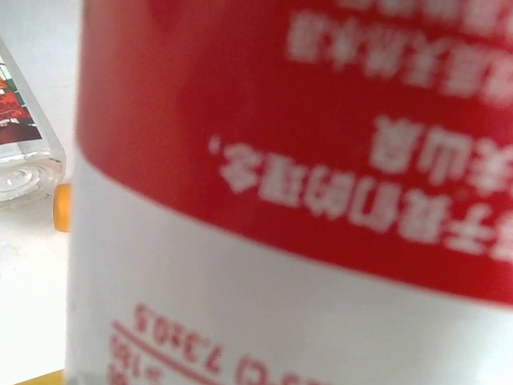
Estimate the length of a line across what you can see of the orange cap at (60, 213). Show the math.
Actual span ~ 2.7 cm
Opposite edges: (60, 230), (62, 184)
Span in the image = sqrt((62 - 60)**2 + (230 - 184)**2) = 46 px
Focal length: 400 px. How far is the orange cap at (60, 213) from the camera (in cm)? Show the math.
Distance = focal length * actual span / span in the image = 400 * 2.7 / 46 = 23.5 cm
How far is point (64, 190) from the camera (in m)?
0.232
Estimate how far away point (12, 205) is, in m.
0.254
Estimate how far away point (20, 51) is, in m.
0.298
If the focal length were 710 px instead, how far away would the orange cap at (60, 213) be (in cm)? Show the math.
Distance = focal length * actual span / span in the image = 710 * 2.7 / 46 = 41.7 cm
